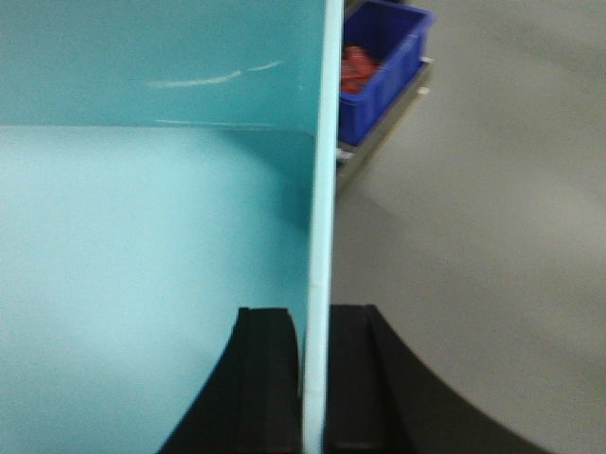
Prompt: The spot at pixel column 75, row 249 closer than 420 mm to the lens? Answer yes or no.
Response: yes

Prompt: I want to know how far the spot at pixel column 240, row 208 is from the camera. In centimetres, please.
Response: It's about 21.4 cm away.

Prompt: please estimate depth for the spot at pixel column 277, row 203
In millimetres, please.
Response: Maybe 215 mm.

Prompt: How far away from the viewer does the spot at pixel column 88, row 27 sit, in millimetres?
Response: Depth: 214 mm.

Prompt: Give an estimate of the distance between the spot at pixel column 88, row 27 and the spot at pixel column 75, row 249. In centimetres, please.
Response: Looks like 10.0 cm.

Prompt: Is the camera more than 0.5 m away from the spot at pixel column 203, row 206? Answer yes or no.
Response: no

